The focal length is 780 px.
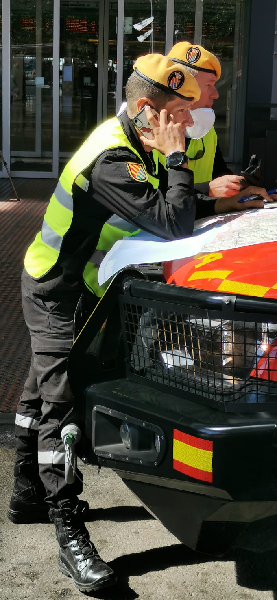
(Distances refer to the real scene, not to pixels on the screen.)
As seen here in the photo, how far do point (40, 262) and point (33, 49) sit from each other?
11600mm

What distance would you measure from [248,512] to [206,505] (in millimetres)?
125

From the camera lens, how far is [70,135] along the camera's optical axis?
18.4 m

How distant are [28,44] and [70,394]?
1173 cm

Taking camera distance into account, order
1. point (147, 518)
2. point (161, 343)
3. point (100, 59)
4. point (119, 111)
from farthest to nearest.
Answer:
point (100, 59) > point (147, 518) > point (119, 111) > point (161, 343)

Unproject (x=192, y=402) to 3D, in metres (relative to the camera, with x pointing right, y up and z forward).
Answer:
(0.16, -0.30, 2.31)

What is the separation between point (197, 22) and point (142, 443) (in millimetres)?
12089

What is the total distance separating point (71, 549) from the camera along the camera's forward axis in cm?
297

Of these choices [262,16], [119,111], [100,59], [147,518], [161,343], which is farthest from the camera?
[100,59]

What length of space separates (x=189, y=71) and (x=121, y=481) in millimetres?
2023

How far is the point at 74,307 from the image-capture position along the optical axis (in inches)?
115

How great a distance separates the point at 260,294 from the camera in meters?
2.29

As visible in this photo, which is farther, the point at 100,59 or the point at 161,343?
the point at 100,59

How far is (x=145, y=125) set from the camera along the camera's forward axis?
268 centimetres

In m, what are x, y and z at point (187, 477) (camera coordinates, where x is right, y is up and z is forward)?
(0.14, -0.51, 2.22)

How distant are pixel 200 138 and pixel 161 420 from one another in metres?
1.89

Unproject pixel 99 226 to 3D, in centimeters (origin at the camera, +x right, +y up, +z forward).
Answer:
(-14, 26, 278)

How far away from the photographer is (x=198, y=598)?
282cm

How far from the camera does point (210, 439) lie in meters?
2.10

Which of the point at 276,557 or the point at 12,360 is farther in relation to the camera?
the point at 12,360

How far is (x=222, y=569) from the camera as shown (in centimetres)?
305

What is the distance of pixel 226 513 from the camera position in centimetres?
223

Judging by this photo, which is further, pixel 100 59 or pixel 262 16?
pixel 100 59
